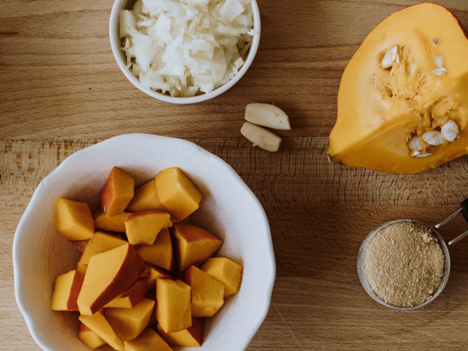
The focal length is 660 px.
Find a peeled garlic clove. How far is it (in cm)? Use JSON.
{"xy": [267, 116], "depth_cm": 42.6}
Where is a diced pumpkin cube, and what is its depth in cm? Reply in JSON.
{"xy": [109, 278], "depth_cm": 35.4}
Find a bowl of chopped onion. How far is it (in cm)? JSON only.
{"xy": [184, 27], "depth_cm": 40.0}
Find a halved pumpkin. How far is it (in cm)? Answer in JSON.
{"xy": [418, 95], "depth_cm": 38.2}
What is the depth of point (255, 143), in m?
0.43
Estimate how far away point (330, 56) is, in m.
0.43
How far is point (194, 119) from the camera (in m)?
0.43
